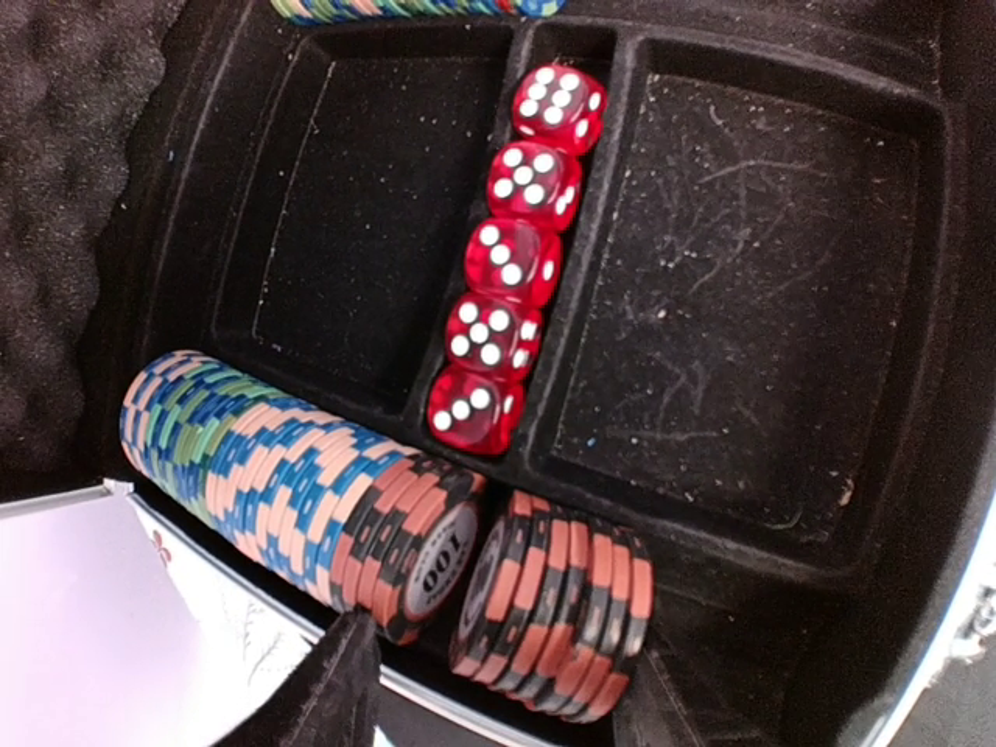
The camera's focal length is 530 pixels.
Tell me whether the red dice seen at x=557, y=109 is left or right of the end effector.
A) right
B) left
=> A)
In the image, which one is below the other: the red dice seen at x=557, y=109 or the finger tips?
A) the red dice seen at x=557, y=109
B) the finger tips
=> B)
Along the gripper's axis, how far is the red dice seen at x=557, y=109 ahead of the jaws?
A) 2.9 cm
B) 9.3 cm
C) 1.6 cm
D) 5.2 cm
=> D)
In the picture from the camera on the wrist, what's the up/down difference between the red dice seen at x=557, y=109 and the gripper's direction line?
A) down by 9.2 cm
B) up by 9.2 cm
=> B)
